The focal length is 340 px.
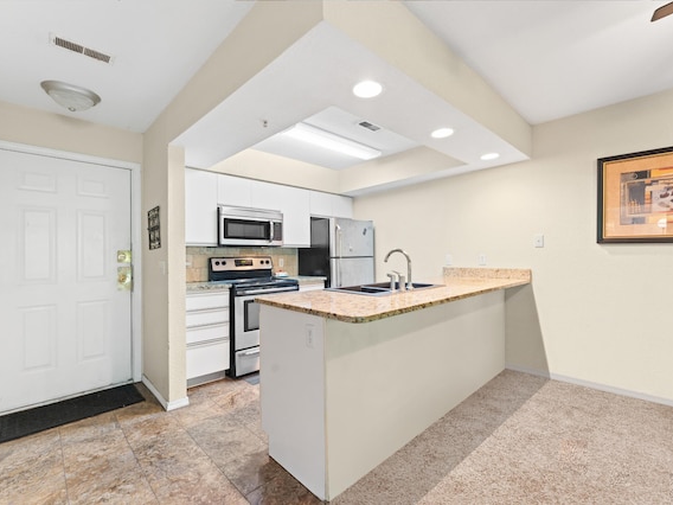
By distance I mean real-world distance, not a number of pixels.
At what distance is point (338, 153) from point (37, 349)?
10.8 feet

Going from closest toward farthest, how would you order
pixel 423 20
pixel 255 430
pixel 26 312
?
pixel 423 20 → pixel 255 430 → pixel 26 312

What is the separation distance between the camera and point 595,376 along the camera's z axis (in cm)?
279

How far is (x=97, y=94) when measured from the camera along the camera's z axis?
253cm

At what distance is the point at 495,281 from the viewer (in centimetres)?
307

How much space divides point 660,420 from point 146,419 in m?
3.67

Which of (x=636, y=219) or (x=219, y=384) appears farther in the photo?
(x=219, y=384)

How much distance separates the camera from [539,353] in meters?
3.12

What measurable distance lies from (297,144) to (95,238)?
2088mm

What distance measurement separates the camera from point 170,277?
2.72m

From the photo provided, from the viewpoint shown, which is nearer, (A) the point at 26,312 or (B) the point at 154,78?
(B) the point at 154,78

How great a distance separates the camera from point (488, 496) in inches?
63.5

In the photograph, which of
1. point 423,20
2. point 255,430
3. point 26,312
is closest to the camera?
point 423,20

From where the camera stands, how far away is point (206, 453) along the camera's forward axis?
6.73 ft

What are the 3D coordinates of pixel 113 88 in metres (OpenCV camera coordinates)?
(-1.58, -1.16, 2.45)

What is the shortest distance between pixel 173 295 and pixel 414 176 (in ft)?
8.87

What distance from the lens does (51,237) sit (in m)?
2.89

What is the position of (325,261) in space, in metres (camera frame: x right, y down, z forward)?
(-0.13, 0.11, 4.24)

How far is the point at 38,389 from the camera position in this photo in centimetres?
282

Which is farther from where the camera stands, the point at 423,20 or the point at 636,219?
the point at 636,219

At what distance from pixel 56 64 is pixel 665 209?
170 inches

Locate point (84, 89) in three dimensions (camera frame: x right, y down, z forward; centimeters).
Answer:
(-178, -116, 247)

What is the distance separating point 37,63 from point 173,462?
2559 mm
